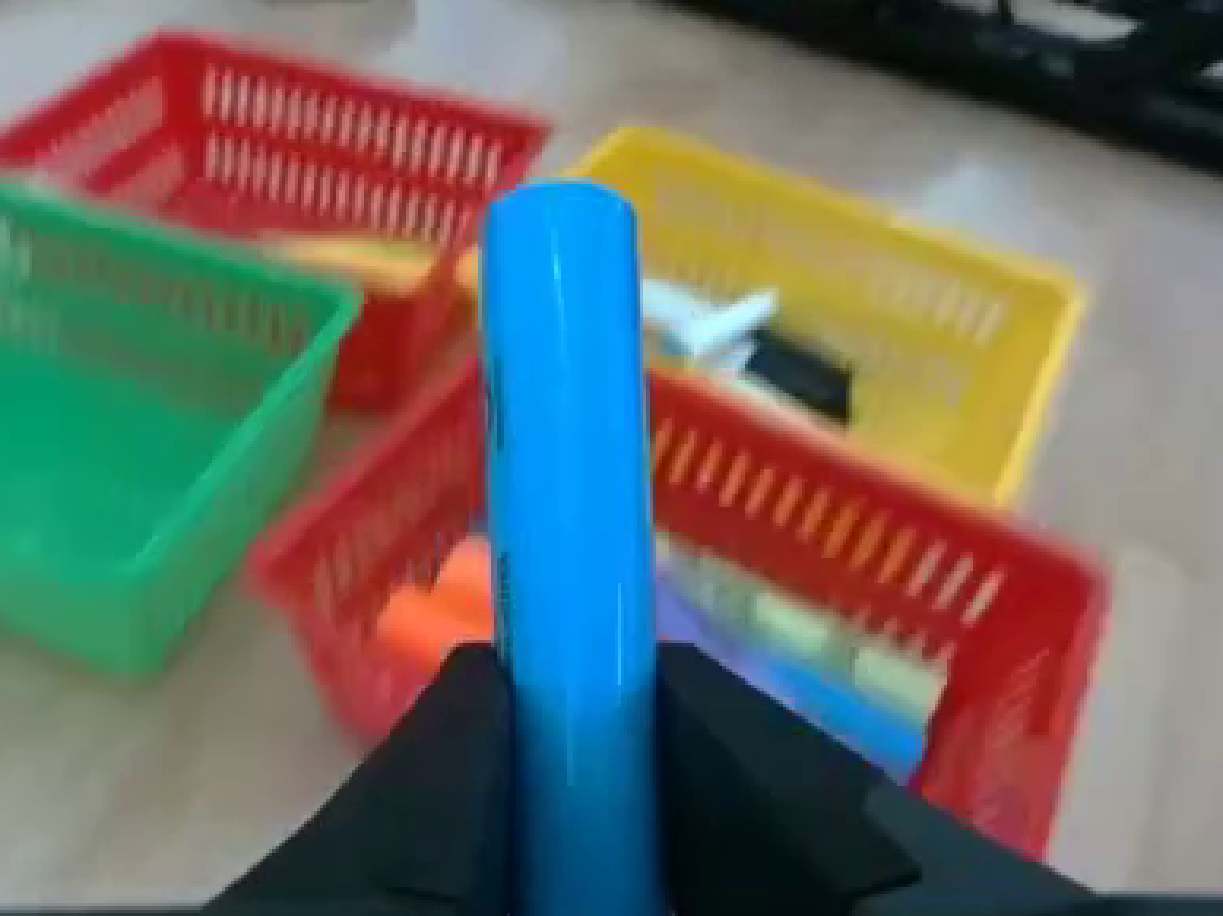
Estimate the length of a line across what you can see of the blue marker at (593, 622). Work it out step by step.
Physical size ≈ 1.4 cm
Edge pixels: (495, 627), (650, 620)
Size in pixels = √((650 − 495)² + (627 − 620)²) = 155 px
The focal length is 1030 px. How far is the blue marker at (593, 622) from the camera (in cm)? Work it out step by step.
Depth = focal length × physical size ÷ size in pixels = 1030 × 1.4 ÷ 155 = 9.3 cm
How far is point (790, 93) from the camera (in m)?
0.491
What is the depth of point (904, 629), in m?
0.242
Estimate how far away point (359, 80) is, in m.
0.347
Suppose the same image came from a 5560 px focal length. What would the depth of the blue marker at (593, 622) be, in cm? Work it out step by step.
Depth = focal length × physical size ÷ size in pixels = 5560 × 1.4 ÷ 155 = 50.2 cm
